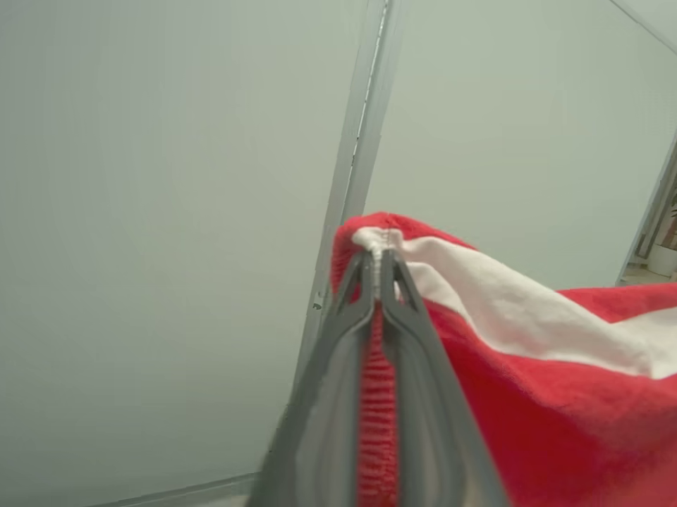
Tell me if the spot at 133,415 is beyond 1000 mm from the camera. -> No.
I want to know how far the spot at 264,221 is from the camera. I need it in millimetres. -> 591 mm.
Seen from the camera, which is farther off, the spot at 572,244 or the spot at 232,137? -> The spot at 572,244.
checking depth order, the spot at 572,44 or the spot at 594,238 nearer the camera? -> The spot at 572,44.
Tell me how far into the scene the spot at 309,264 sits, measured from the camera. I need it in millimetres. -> 647 mm.
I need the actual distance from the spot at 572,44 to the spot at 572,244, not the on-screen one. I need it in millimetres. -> 529 mm.
